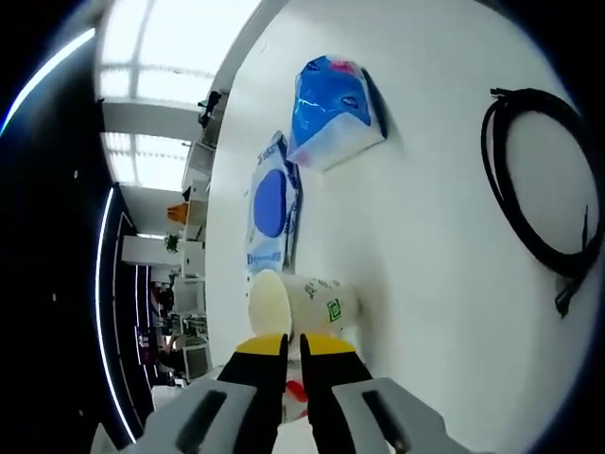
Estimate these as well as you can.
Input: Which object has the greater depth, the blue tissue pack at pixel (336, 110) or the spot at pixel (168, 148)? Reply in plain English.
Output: As for the blue tissue pack at pixel (336, 110) and the spot at pixel (168, 148), the farther away is the spot at pixel (168, 148).
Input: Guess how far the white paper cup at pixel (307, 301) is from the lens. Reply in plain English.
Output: The white paper cup at pixel (307, 301) lies at roughly 14.2 cm from the camera.
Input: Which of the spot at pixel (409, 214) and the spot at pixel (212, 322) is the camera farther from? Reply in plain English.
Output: Of the spot at pixel (409, 214) and the spot at pixel (212, 322), the one with the larger depth is the spot at pixel (212, 322).
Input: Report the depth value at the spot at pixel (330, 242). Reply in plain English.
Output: The spot at pixel (330, 242) appears at a camera distance of 22.1 cm.
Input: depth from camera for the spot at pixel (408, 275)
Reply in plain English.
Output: The camera depth at the spot at pixel (408, 275) is 14.3 cm.
